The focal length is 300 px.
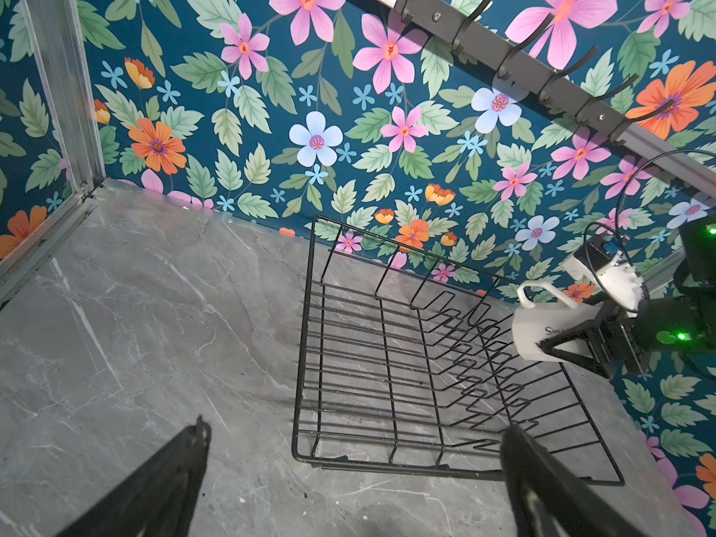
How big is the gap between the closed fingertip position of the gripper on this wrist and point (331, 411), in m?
0.340

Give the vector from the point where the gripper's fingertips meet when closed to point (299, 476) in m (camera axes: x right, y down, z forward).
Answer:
(-0.067, 0.179, 0.257)

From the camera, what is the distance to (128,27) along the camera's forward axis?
400 millimetres

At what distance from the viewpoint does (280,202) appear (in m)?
0.582

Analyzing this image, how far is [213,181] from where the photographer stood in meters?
0.550

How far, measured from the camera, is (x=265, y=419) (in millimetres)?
374

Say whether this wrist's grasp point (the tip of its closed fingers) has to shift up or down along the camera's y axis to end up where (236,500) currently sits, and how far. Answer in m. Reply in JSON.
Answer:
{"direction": "down", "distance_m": 0.179}

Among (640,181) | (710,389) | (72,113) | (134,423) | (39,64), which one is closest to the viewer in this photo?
(134,423)

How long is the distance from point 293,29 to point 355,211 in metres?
0.289

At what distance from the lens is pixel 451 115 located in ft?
1.615

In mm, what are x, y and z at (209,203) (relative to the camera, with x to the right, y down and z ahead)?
(-288, -116, 578)

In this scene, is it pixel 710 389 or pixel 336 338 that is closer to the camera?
pixel 336 338

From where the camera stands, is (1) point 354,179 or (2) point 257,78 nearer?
(2) point 257,78

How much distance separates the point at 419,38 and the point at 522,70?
0.477 feet

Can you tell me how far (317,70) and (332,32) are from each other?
0.050m

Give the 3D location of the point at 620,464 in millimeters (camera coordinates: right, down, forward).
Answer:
(502, 349, 572)

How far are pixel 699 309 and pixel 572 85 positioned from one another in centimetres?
30.6

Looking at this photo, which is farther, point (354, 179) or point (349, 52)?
point (354, 179)

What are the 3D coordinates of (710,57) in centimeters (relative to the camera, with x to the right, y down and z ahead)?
(50.5, -28.2, 43.9)

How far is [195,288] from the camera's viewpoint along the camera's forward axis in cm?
44.8

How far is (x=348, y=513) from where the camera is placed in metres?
0.347

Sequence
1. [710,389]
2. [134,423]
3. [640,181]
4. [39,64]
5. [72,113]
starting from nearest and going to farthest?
[134,423]
[39,64]
[72,113]
[640,181]
[710,389]

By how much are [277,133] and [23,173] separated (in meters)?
0.356

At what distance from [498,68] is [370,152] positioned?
0.709 ft

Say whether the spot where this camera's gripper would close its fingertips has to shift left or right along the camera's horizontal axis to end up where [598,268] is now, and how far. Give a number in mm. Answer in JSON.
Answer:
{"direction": "right", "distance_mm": 288}

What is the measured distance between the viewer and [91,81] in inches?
17.32

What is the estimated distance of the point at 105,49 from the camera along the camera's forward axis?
0.415 meters
